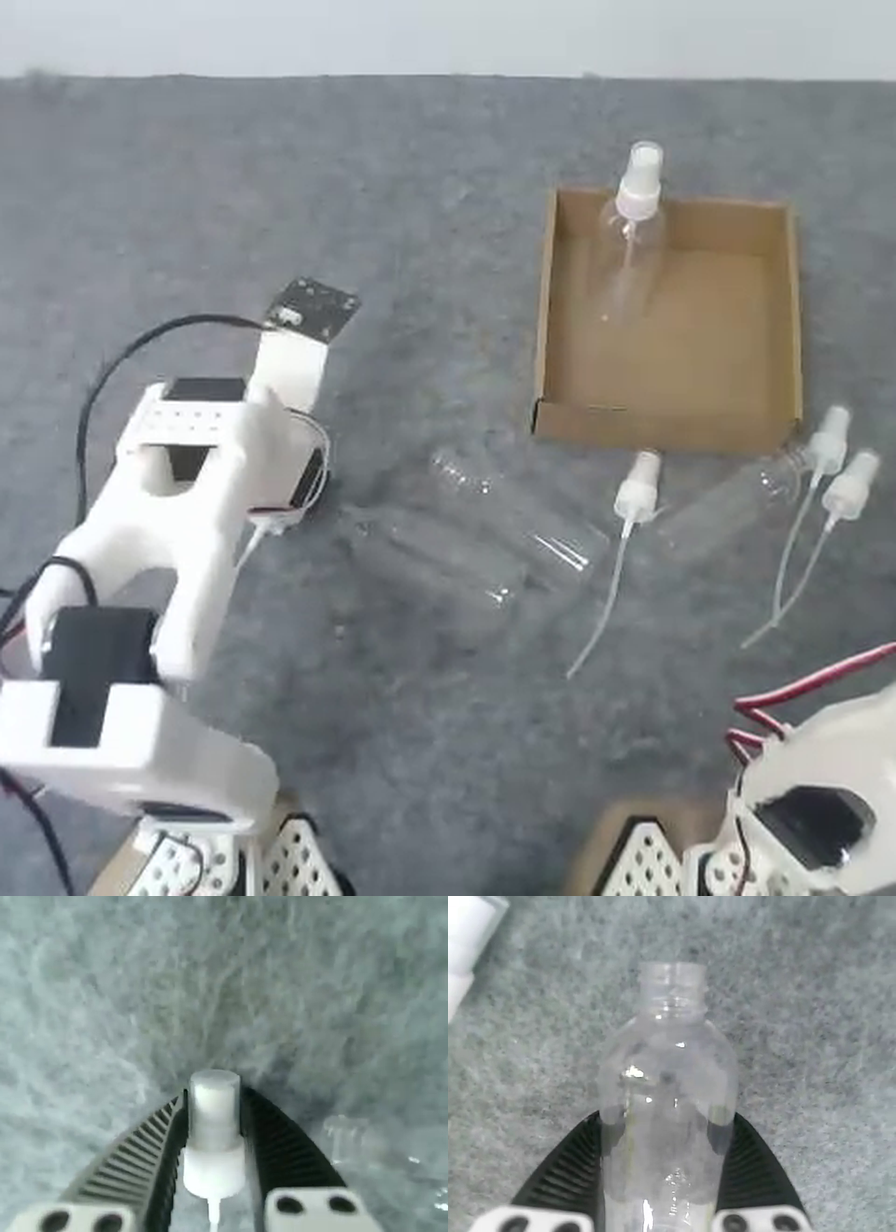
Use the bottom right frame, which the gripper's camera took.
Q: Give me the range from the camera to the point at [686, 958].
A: 4.3 inches.
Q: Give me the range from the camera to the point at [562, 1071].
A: 4.8 inches.
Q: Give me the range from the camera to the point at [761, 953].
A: 4.4 inches.
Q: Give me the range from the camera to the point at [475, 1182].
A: 5.3 inches.
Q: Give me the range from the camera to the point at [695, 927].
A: 4.2 inches.
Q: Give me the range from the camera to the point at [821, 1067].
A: 5.0 inches.
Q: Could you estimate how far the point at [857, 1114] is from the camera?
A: 5.4 inches.
